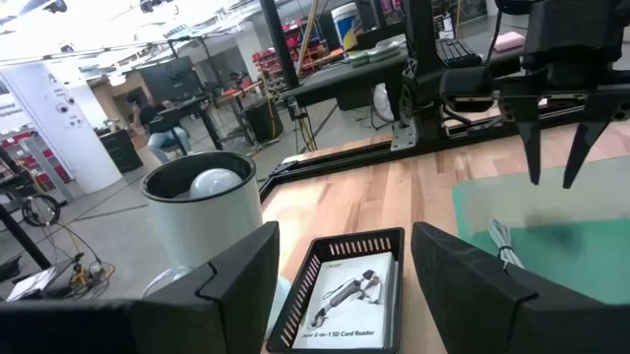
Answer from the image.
Input: Give me the range from the camera to pixel 69,285. Answer in a sentence.
Output: Relative to the camera, pixel 69,285 sits at a depth of 232.7 cm.
Input: Along the viewing direction, how far away is pixel 605,96? Answer in a sentence.
Output: The estimated depth of pixel 605,96 from the camera is 25.1 cm.
Input: Please tell me the depth of pixel 158,249 as seen from the camera. Answer in a sentence.
Output: Pixel 158,249 lies at roughly 246.8 cm from the camera.
Input: Tell me the distance between the camera and pixel 220,205. Answer in a sentence.
Output: In this image, the depth of pixel 220,205 is roughly 29.0 cm.
Input: I'd like to know the distance between pixel 220,205 and pixel 548,35. Answer in a sentence.
Output: The distance separating pixel 220,205 and pixel 548,35 is roughly 32.0 cm.
Input: Distance from camera to pixel 525,183 minus distance to pixel 548,35: what is it? Answer in a sentence.
Output: Along the optical axis, pixel 525,183 is offset behind pixel 548,35 by 10.8 cm.
